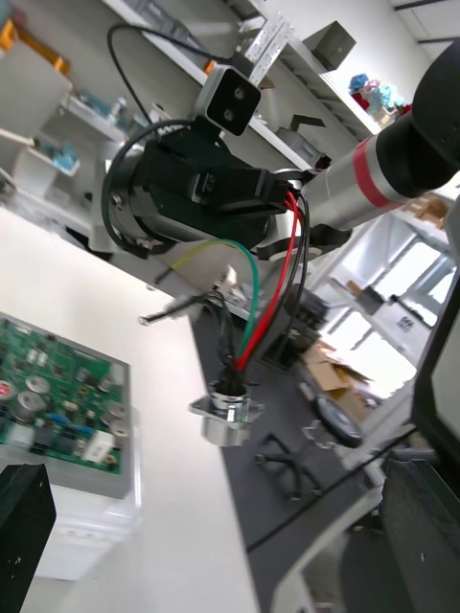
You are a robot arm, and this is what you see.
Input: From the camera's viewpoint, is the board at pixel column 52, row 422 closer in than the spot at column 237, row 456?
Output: Yes
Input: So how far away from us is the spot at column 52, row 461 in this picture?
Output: The camera is 0.27m from the spot at column 52, row 461.
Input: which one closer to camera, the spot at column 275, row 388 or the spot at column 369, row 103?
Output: The spot at column 369, row 103 is closer to the camera.
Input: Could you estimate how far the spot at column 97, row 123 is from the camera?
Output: Looks like 2.24m.
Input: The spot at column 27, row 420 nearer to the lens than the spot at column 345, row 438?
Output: Yes
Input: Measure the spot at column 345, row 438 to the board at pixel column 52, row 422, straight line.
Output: Roughly 1.83m.
